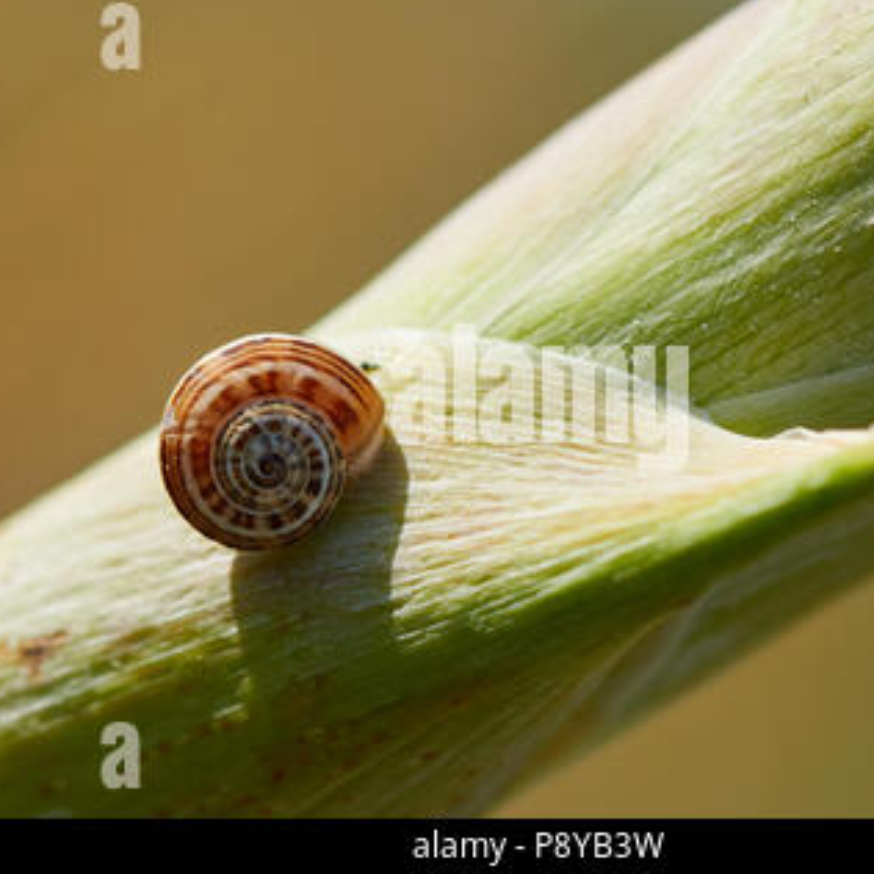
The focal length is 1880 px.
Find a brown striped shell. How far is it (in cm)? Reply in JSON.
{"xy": [266, 438], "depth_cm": 12.8}
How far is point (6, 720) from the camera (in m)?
0.12
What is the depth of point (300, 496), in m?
0.12
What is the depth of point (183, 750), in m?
0.12
